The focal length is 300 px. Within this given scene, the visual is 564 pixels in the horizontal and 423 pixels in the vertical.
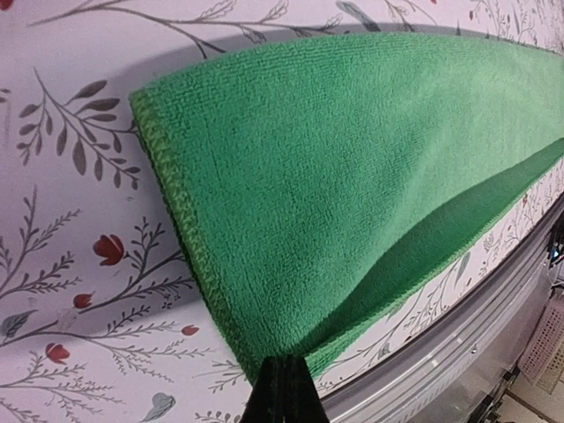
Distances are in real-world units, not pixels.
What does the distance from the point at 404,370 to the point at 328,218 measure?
0.206m

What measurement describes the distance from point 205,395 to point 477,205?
8.41 inches

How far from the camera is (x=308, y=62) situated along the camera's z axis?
0.325 ft

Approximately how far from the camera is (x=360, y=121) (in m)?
0.116

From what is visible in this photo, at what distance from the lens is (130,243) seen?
0.325 ft

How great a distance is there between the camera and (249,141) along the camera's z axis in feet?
0.321

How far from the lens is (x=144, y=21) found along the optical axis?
0.079 m

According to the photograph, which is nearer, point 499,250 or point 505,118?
point 505,118

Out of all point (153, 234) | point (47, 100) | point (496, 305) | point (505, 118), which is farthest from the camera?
point (496, 305)

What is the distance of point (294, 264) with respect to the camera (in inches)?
4.45

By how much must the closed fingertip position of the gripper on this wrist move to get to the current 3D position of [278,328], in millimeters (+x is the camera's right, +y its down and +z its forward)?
(0, -6, 15)

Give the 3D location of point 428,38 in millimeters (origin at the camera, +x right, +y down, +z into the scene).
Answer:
(76, -86, 123)

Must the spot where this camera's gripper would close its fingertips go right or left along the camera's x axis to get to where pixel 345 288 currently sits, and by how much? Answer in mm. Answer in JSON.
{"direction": "right", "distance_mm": 29}

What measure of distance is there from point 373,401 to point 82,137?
0.934ft

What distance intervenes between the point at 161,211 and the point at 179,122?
33 millimetres

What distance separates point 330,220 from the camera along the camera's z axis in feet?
0.393

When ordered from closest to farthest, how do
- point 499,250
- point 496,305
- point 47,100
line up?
point 47,100 → point 499,250 → point 496,305

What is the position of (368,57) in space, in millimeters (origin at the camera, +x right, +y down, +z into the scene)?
(37, -61, 109)

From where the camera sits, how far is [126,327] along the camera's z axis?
0.107 meters

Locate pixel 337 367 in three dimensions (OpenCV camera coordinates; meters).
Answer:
(0.038, 0.106, 0.178)

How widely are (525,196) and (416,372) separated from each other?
9.12 inches

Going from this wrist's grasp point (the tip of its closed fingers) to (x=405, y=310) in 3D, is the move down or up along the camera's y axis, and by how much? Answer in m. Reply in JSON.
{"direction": "down", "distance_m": 0.022}

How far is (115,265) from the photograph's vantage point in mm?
98

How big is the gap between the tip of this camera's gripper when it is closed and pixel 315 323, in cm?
2.8

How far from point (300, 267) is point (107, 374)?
102mm

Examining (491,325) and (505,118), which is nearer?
(505,118)

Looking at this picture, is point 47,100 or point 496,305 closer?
point 47,100
